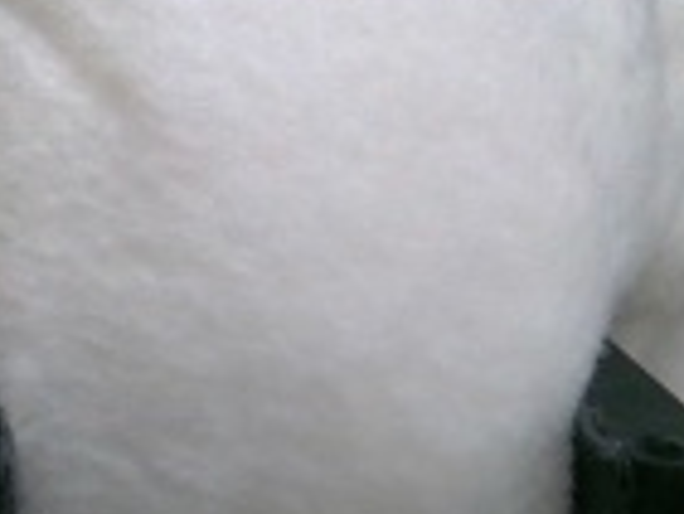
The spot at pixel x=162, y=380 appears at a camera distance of 2.9 in.
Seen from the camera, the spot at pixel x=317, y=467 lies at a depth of 2.9 in.
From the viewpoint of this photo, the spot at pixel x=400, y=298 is 2.9 in away.
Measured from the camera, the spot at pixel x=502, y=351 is 3.1 in away.
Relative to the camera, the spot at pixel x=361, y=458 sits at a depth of 2.9 in.
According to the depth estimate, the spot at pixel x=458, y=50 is 3.1 in from the camera.
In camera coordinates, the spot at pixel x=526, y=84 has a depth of 3.3 in.
